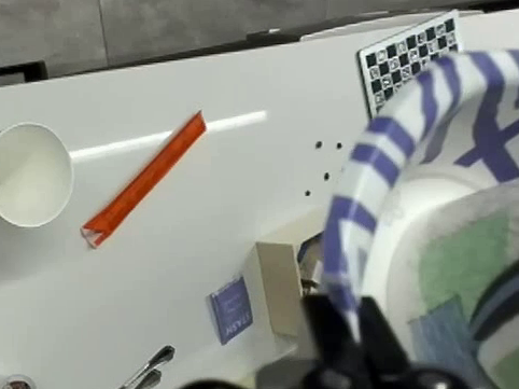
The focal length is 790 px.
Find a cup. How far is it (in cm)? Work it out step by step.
Position in the image: (1, 171)
Opposite edges: (3, 129), (3, 219)
Apparent size = 219 - 129 = 90 px
Real size ≈ 7.3 cm
Depth = focal length × real size / apparent size = 790 × 7.3 / 90 = 64.1 cm
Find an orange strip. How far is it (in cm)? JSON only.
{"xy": [102, 225], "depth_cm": 86.1}
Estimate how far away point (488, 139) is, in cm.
20.5
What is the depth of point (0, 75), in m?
0.962
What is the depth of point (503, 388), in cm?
17.9
